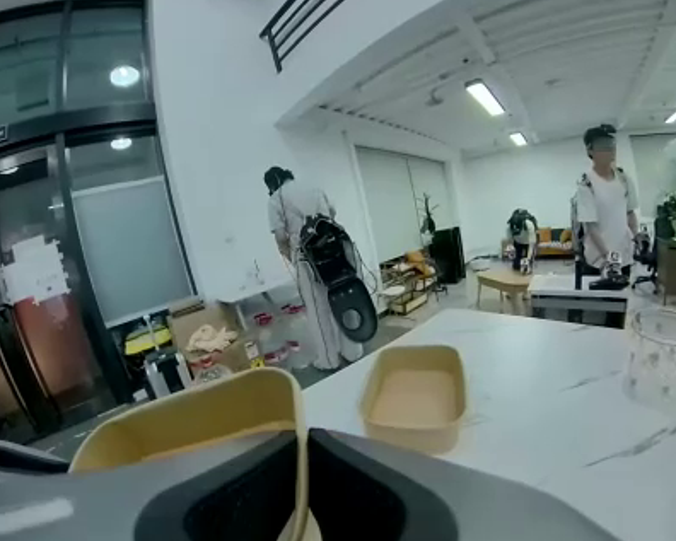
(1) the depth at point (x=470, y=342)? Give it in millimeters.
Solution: ~438 millimeters
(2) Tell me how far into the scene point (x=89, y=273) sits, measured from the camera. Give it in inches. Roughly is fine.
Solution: ~65 inches
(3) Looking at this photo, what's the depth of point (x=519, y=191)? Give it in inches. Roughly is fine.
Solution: ~189 inches
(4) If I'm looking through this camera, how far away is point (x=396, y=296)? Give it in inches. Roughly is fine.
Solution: ~135 inches
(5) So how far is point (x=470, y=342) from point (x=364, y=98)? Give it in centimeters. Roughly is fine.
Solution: ~347 centimeters
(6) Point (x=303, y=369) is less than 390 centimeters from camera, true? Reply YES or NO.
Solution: YES
